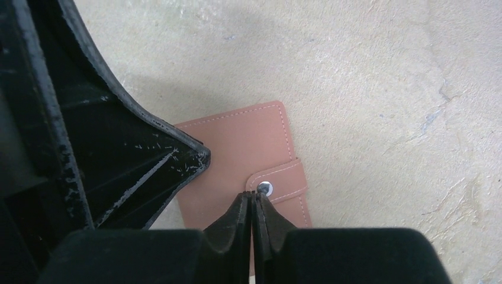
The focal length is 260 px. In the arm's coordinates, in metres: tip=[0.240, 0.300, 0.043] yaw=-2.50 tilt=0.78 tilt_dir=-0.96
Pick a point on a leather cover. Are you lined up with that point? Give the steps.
Leather cover: at (244, 134)
Spot straight below the gripper: (251, 185)
Error right in the image ≈ -0.004 m
Error up in the image ≈ 0.033 m
Image right, in the arm's axes = (cos(yaw), sin(yaw)) = (cos(-2.50), sin(-2.50)) = (-0.801, -0.598)
Image up, in the arm's axes = (-sin(yaw), cos(yaw)) = (0.598, -0.801)
Move = error right × image right + error up × image up = -0.004 × (-0.801, -0.598) + 0.033 × (0.598, -0.801) = (0.023, -0.024) m
Goal = tip + move = (0.240, 0.300) + (0.023, -0.024) = (0.263, 0.276) m
Length of the move = √(0.023² + (-0.024)²) = 0.033 m
Lined up (within 0.02 m)? 0.033 ≥ 0.02, so no
